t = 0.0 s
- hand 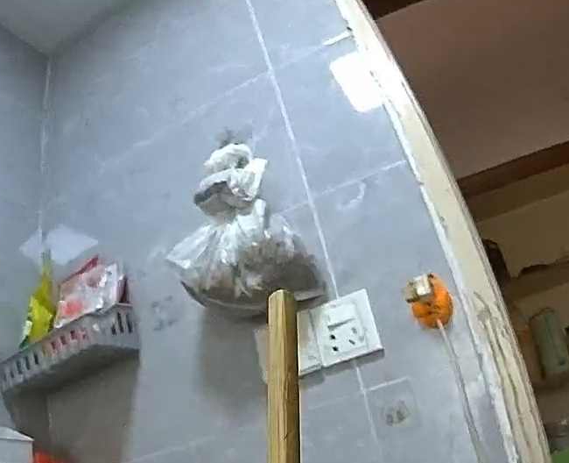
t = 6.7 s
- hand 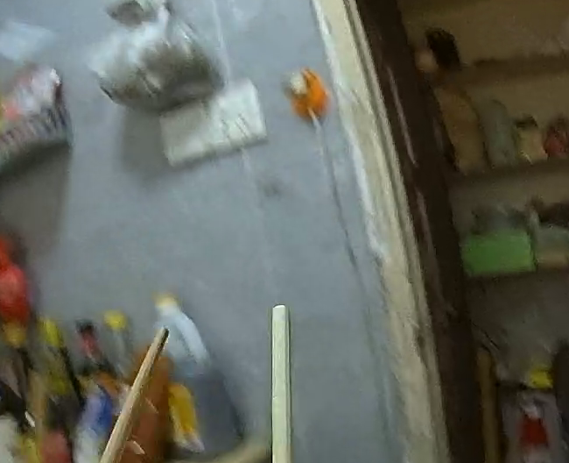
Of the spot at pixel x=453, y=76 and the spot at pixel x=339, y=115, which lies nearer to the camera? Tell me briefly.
the spot at pixel x=339, y=115

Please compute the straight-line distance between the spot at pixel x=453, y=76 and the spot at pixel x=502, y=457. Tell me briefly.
The distance is about 1399 mm.

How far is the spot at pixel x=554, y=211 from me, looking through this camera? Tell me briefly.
The spot at pixel x=554, y=211 sits about 1768 mm away.

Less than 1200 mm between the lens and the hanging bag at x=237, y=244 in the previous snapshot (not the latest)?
yes

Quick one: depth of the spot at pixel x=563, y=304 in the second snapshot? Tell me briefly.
Around 1776 mm.

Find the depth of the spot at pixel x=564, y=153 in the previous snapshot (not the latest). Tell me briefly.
The depth is 1925 mm.

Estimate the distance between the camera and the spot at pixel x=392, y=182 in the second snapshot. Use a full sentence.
The camera is 759 mm from the spot at pixel x=392, y=182 in the second snapshot.

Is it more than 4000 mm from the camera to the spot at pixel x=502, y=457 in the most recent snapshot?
no

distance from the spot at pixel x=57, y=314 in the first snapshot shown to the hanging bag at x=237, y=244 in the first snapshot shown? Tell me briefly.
Approximately 356 mm.

